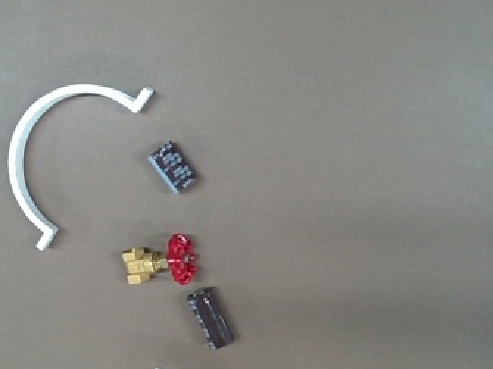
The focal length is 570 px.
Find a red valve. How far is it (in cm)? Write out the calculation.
Pixel: (180, 247)
Edge pixels: (181, 234), (181, 284)
Span in pixels = 284 - 234 = 50 px
True span ≈ 5.0 cm
Distance from the camera = focal length * true span / span in pixels = 570 * 5.0 / 50 = 57.0 cm
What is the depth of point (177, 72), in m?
0.57
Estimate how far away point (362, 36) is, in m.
0.56
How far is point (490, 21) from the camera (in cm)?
54.8
